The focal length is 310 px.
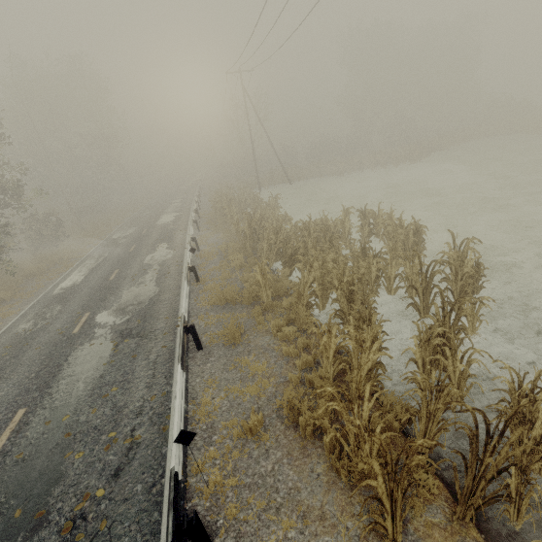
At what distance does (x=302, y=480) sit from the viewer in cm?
492

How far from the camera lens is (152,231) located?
81.8 feet

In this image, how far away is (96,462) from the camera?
5.89 m

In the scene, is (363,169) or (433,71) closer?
(363,169)

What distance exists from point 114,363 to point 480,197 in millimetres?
19968

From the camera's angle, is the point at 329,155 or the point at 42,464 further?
the point at 329,155

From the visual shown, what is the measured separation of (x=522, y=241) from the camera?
1159cm

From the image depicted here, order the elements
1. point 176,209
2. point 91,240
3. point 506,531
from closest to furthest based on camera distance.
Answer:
point 506,531 < point 91,240 < point 176,209

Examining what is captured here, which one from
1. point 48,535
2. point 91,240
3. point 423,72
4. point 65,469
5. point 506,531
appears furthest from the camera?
point 423,72

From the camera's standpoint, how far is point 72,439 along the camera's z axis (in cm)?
653

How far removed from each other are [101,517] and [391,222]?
38.0 feet

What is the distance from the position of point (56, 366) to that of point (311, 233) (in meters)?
9.75

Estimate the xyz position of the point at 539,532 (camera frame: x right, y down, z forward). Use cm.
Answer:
(347, 338, 386)

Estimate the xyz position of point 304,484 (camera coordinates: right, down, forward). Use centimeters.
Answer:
(53, 333, 486)

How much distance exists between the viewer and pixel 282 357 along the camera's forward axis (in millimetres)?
7759

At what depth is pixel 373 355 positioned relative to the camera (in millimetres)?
6080

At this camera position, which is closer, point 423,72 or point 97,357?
point 97,357

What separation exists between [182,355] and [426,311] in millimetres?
6412

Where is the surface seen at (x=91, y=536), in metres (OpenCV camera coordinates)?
(-2.60, 3.88, 4.71)

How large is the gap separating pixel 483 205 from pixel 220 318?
15354 mm

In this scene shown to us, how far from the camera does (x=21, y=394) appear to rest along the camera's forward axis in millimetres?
8350
